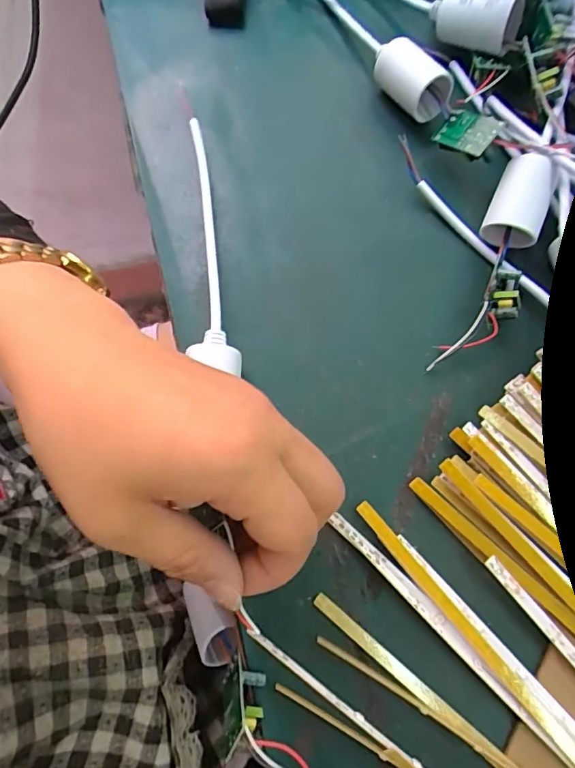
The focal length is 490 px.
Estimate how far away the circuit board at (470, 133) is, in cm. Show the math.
Edge pixels: (431, 139), (501, 126)
True span: about 3.9 cm
Apparent span = sqrt((501 - 431)^2 + (139 - 126)^2) = 71 px
Distance = focal length * true span / apparent span = 490 * 3.9 / 71 = 26.9 cm
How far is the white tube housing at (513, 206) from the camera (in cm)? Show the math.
Edge pixels: (534, 152), (497, 247)
True span: about 5.5 cm
Apparent span = sqrt((534 - 497)^2 + (247 - 152)^2) = 102 px
Distance = focal length * true span / apparent span = 490 * 5.5 / 102 = 26.4 cm
